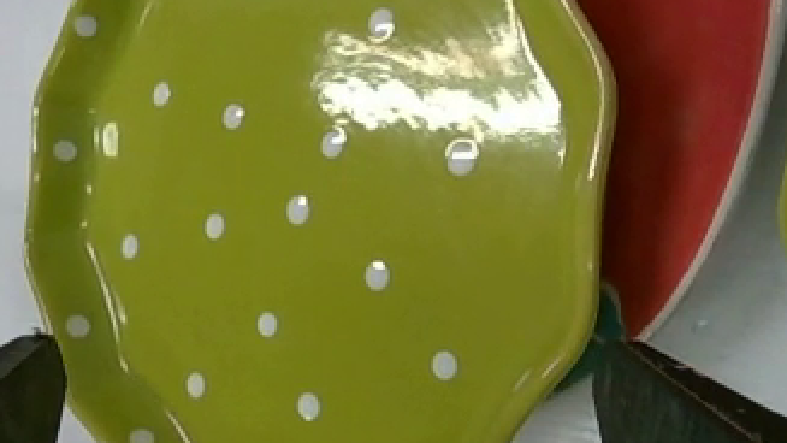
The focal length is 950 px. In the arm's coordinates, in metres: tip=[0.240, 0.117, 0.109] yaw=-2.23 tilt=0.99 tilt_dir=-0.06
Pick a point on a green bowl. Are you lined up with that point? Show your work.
Green bowl: pixel (328, 95)
Spot straight below the gripper: (546, 297)
Offset right in the image ~ -0.068 m
Offset up in the image ~ 0.046 m
Image right, in the arm's axes = (cos(yaw), sin(yaw)) = (cos(-2.23), sin(-2.23)) = (-0.612, -0.790)
Image up, in the arm's axes = (-sin(yaw), cos(yaw)) = (0.790, -0.612)
Move = offset right * image right + offset up * image up = -0.068 * (-0.612, -0.790) + 0.046 * (0.790, -0.612) = (0.078, 0.026) m
Target = tip + move = (0.240, 0.117) + (0.078, 0.026) = (0.318, 0.143) m
Length of the move = sqrt(0.078**2 + 0.026**2) = 0.082 m
Lined up (within 0.02 m)? 0.082 >= 0.02, so no
